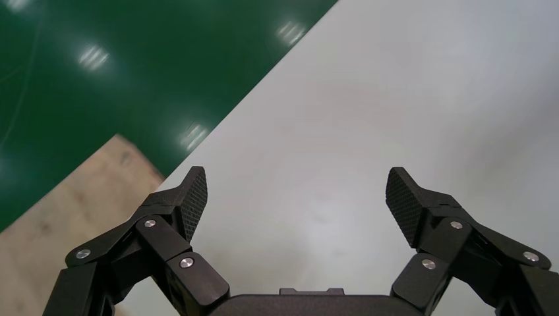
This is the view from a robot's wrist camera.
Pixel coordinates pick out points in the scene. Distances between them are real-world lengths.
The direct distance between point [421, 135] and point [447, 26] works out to 22 cm.
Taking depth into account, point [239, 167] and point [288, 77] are 18 cm apart.
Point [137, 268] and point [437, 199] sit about 12 cm from each other.
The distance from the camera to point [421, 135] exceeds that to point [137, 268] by 38 cm.
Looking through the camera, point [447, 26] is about 53 cm away.
